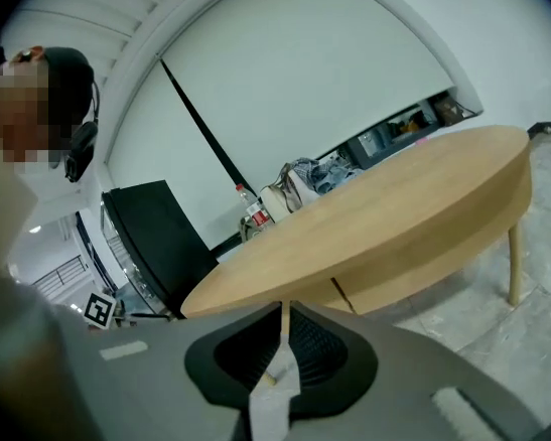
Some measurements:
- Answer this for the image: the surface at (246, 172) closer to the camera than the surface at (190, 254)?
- No.
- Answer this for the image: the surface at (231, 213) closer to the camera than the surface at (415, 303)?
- No.
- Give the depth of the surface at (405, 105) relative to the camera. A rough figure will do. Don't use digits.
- Sixty-four centimetres.
